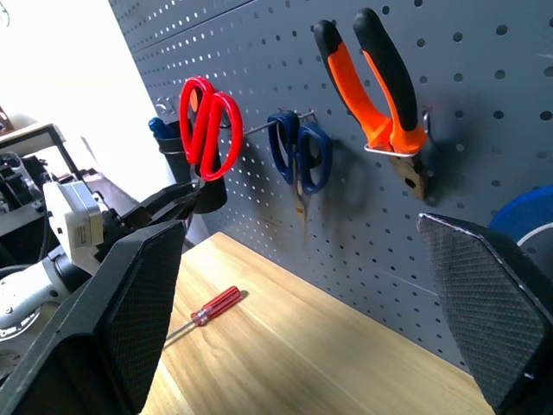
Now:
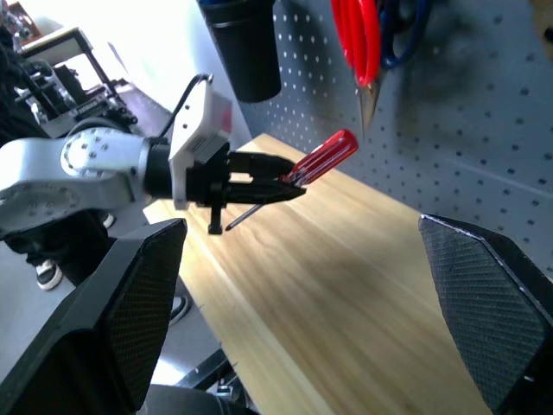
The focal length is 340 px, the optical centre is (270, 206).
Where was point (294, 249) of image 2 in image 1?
[239, 349]
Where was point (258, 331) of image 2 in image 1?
out of view
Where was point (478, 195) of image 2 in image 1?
[395, 296]
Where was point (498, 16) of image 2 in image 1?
[378, 162]
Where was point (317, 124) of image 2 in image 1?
[263, 227]
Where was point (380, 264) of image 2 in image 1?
[318, 363]
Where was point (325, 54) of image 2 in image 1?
[263, 173]
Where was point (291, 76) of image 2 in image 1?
[239, 187]
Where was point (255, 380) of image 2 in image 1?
out of view
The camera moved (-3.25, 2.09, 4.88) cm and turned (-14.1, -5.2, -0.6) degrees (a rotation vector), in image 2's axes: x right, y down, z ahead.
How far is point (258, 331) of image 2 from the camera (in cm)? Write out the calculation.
In image 1: out of view, so can't triangulate
Depth by eye ≈ 40.3 cm
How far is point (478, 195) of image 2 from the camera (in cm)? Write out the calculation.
In image 1: (395, 296)
Lens distortion: small
Corrected for the turn = (395, 296) rotated by (14.1, 5.2, 0.6) degrees = (426, 213)
Disparity in x = 426 − 478 = -52 px
Pixels from centre = 426 − 270 = 156 px
Depth = (focal length × move right − pixels from centre × move ahead) ÷ disparity = (340 × (-3.25) − 156 × 4.88) ÷ (-52) = (-1105 − 761.28) ÷ (-52) = -1866.28 ÷ (-52) = 35.9 cm
